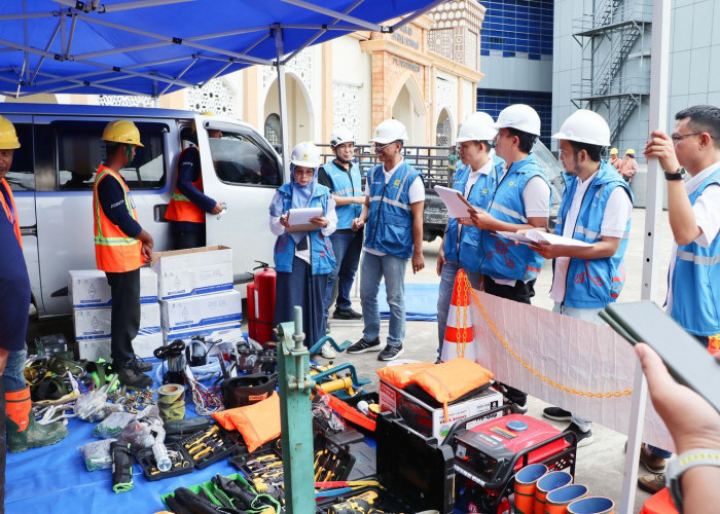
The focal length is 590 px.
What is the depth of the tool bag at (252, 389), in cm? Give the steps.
Endpoints: (221, 393), (276, 384)
True size ~ 38.3 cm
Size in the image = sqrt((276 - 221)**2 + (393 - 384)**2) = 56 px
Distance from the camera = focal length * true size / size in the image = 590 * 38.3 / 56 = 403.5 cm
